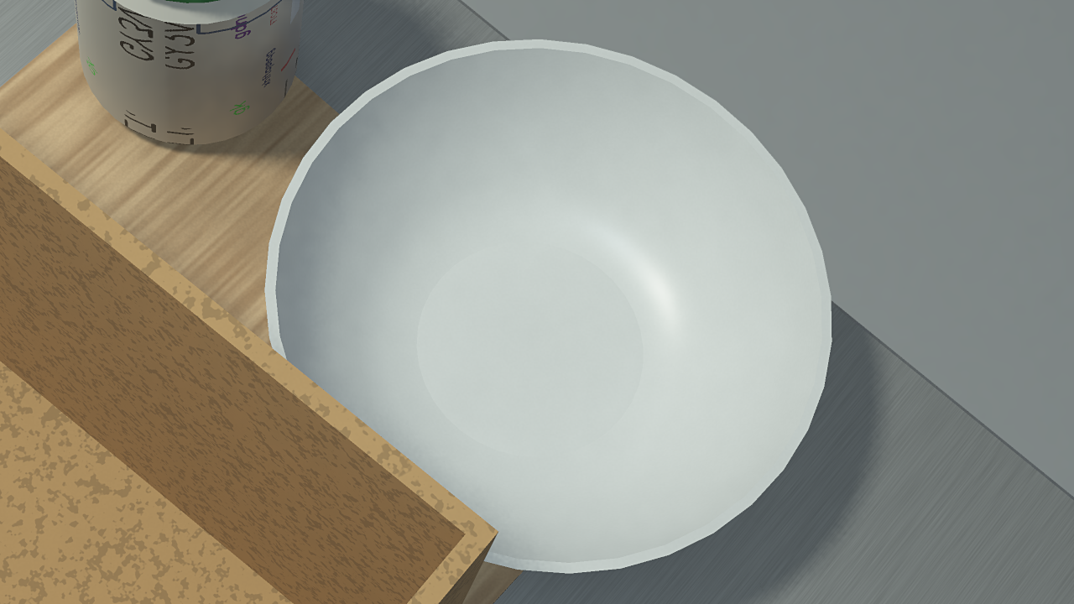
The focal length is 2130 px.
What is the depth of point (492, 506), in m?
0.62
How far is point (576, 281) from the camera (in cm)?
66.5
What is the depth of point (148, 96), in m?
0.63
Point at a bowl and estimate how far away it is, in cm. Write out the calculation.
Location: (558, 296)
Endpoints: (365, 92), (762, 491)
Size in the image = √((762 - 365)² + (491 - 92)²) = 563 px
True size ≈ 16.5 cm
Depth = focal length · true size / size in the image = 2130 · 16.5 / 563 = 62.4 cm
